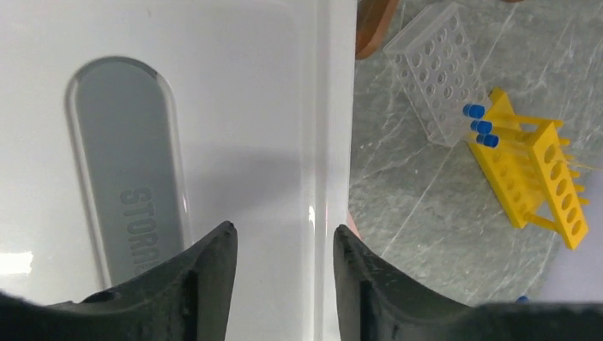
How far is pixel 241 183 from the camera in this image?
0.170 meters

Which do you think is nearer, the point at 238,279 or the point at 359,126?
the point at 238,279

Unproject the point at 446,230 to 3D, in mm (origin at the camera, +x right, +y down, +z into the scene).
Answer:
(202, 84, 512)

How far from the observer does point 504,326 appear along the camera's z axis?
1.27 inches

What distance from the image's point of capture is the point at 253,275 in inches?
7.15

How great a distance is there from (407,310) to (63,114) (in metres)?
0.132

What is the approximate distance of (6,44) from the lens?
0.397 feet

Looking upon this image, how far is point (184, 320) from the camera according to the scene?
79 millimetres

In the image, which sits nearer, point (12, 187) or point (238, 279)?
point (12, 187)

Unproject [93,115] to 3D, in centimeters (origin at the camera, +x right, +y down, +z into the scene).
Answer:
(-7.7, -2.0, 13.6)

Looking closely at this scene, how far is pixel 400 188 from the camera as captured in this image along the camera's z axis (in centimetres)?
44.7

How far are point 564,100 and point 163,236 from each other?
628 mm

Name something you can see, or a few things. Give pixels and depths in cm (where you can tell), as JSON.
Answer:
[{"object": "clear holed rack", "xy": [439, 83]}, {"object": "grey handle", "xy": [130, 173], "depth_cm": 14.7}]

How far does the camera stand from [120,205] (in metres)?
0.148

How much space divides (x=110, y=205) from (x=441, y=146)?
405mm

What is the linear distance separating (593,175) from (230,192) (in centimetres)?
79.5

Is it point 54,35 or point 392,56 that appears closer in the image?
point 54,35

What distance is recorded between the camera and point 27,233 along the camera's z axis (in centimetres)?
13.6
